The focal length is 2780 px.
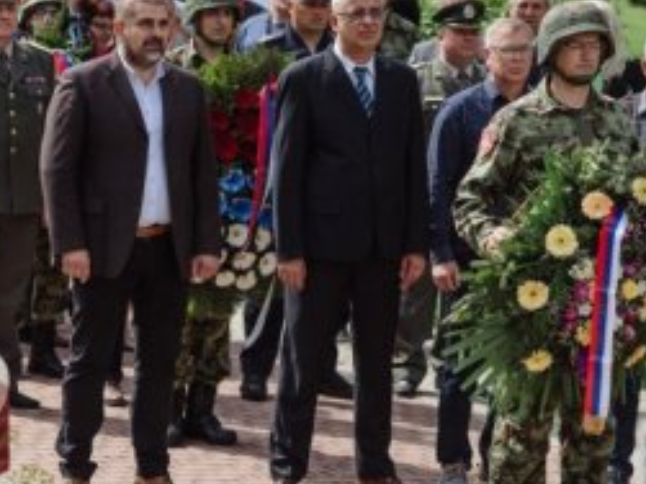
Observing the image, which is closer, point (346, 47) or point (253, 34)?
point (346, 47)

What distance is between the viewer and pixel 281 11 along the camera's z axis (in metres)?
13.7

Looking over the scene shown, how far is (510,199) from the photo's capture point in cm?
949

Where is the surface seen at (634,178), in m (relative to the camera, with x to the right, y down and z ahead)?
(1.01, -0.20, 9.03)

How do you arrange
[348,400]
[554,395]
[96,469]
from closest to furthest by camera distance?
[554,395] → [96,469] → [348,400]

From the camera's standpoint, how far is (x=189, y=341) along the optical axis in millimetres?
11603

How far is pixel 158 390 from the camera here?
1042 centimetres

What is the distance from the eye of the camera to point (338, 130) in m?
10.4

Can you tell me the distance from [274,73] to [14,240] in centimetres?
142

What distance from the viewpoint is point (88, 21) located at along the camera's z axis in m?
13.3

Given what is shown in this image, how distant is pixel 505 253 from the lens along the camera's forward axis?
360 inches

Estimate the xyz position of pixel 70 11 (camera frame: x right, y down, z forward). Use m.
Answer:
(-1.21, -1.11, 13.29)

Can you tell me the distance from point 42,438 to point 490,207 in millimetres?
2820

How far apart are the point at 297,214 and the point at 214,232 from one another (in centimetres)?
32

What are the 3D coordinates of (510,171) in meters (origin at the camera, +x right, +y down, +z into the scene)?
(0.64, -0.24, 9.46)

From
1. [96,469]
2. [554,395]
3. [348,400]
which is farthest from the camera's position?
[348,400]

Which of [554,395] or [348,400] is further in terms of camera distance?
[348,400]

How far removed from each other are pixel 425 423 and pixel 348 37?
8.29ft

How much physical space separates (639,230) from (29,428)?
3603 mm

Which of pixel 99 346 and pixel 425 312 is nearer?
pixel 99 346

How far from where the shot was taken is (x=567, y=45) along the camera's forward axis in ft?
30.4

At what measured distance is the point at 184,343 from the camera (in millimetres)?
11610

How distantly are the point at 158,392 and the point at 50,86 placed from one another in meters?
2.12
